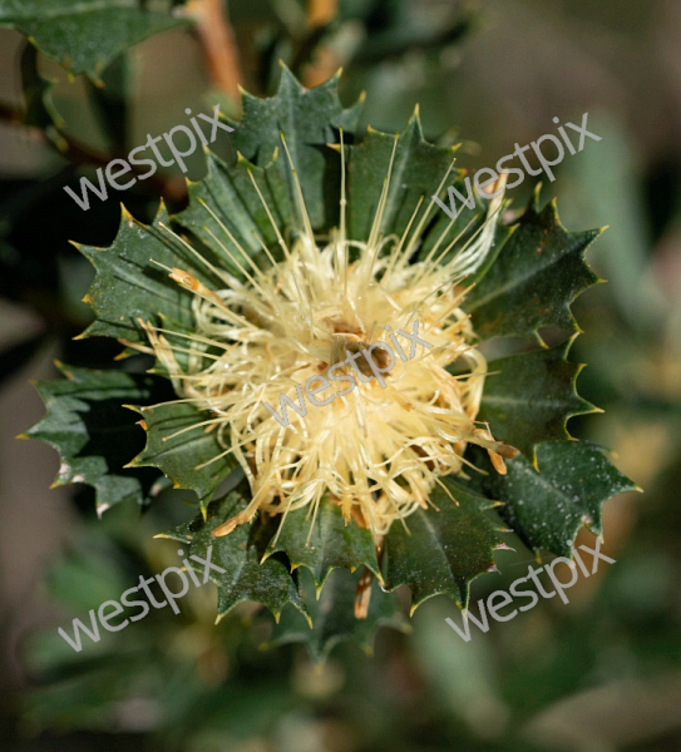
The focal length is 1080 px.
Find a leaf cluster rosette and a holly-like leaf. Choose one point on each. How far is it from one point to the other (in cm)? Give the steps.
Leaf cluster rosette: pixel (285, 323), depth ≈ 15.4 cm
Holly-like leaf: pixel (553, 493), depth ≈ 15.3 cm
Offset in the image plane ≈ 4.5 cm
Depth offset = 15.4 - 15.3 = 0.1 cm
Total distance = √(offset in the image plane² + depth offset²) = √(4.5² + 0.1²) = 4.5 cm
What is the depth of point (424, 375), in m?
0.155
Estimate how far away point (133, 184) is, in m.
0.183
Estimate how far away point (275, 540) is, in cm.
14.5
